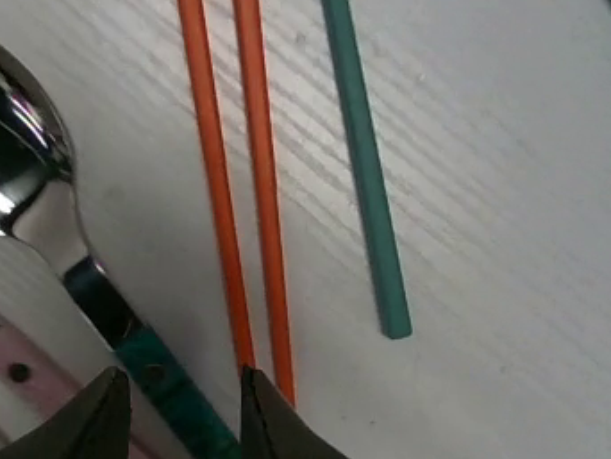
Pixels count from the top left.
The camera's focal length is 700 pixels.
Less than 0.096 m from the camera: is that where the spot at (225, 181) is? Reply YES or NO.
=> NO
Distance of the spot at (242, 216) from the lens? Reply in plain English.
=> From where the picture was taken, the spot at (242, 216) is about 0.191 m away.
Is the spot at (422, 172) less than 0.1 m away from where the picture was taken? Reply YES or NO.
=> NO
